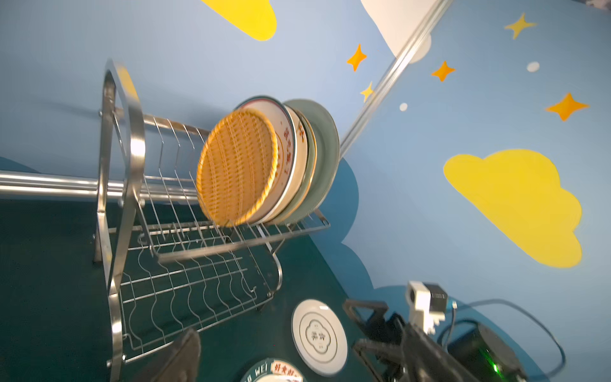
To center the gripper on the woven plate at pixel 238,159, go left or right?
left
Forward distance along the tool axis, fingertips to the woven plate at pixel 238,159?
28.2 cm
